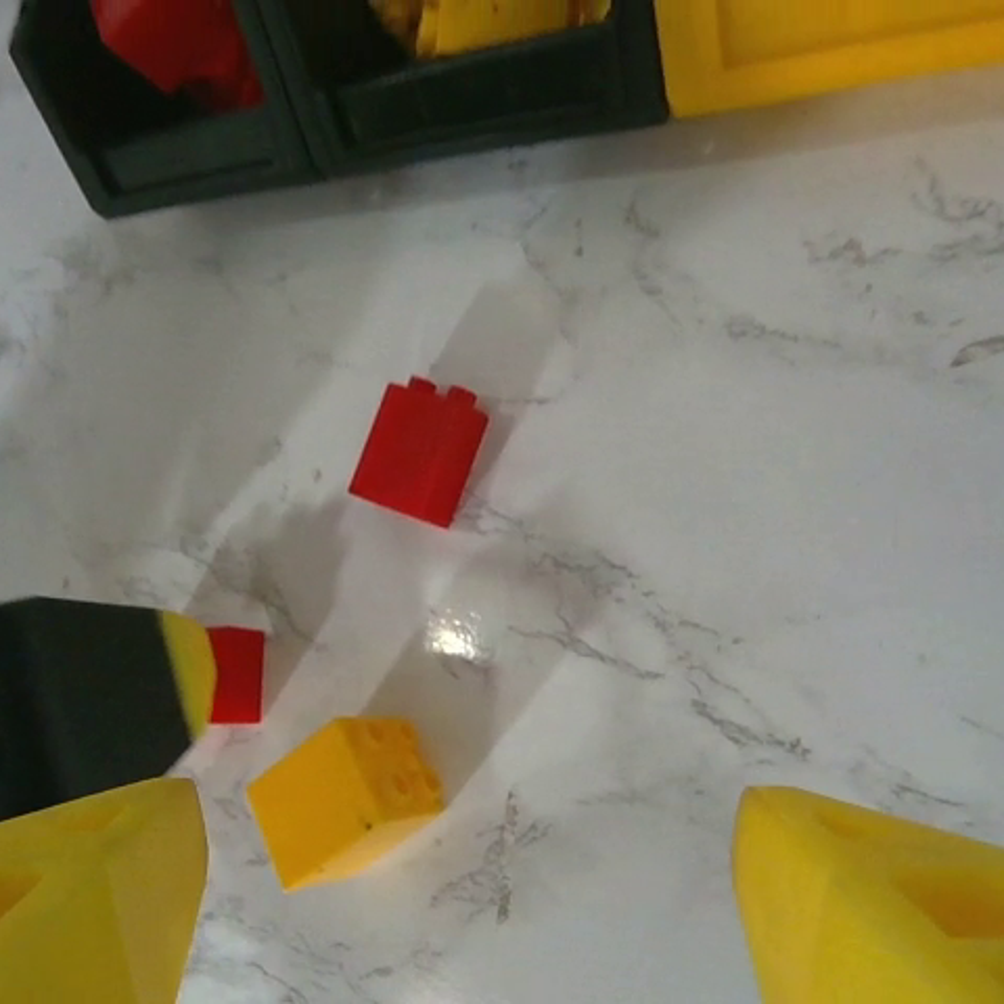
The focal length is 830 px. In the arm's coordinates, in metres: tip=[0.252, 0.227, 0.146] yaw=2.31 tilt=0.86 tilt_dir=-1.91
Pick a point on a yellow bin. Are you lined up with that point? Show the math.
Yellow bin: at (737, 53)
Going straight down, the gripper lands at: (729, 790)
Error right in the image ~ 0.029 m
Error up in the image ~ 0.174 m
Image right, in the arm's axes = (cos(yaw), sin(yaw)) = (cos(2.31), sin(2.31)) = (-0.674, 0.739)
Image up, in the arm's axes = (-sin(yaw), cos(yaw)) = (-0.739, -0.674)
Move = error right * image right + error up * image up = 0.029 * (-0.674, 0.739) + 0.174 * (-0.739, -0.674) = (-0.148, -0.096) m
Target = tip + move = (0.252, 0.227) + (-0.148, -0.096) = (0.104, 0.131) m
Length of the move = sqrt((-0.148)**2 + (-0.096)**2) = 0.176 m
Lined up (within 0.02 m)? 0.176 >= 0.02, so no
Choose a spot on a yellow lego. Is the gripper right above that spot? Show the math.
Yellow lego: at (354, 789)
Going straight down, the gripper lands at: (729, 790)
Error right in the image ~ -0.090 m
Error up in the image ~ -0.001 m
Image right, in the arm's axes = (cos(yaw), sin(yaw)) = (cos(2.31), sin(2.31)) = (-0.674, 0.739)
Image up, in the arm's axes = (-sin(yaw), cos(yaw)) = (-0.739, -0.674)
Move = error right * image right + error up * image up = -0.090 * (-0.674, 0.739) + (-0.001) * (-0.739, -0.674) = (0.061, -0.066) m
Target = tip + move = (0.252, 0.227) + (0.061, -0.066) = (0.313, 0.161) m
Length of the move = sqrt(0.061**2 + (-0.066)**2) = 0.090 m
Lined up (within 0.02 m)? 0.090 >= 0.02, so no
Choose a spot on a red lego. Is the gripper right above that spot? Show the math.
Red lego: at (425, 440)
Going straight down, the gripper lands at: (729, 790)
Error right in the image ~ -0.078 m
Error up in the image ~ 0.100 m
Image right, in the arm's axes = (cos(yaw), sin(yaw)) = (cos(2.31), sin(2.31)) = (-0.674, 0.739)
Image up, in the arm's axes = (-sin(yaw), cos(yaw)) = (-0.739, -0.674)
Move = error right * image right + error up * image up = -0.078 * (-0.674, 0.739) + 0.100 * (-0.739, -0.674) = (-0.021, -0.125) m
Target = tip + move = (0.252, 0.227) + (-0.021, -0.125) = (0.231, 0.102) m
Length of the move = sqrt((-0.021)**2 + (-0.125)**2) = 0.127 m
Lined up (within 0.02 m)? 0.127 >= 0.02, so no
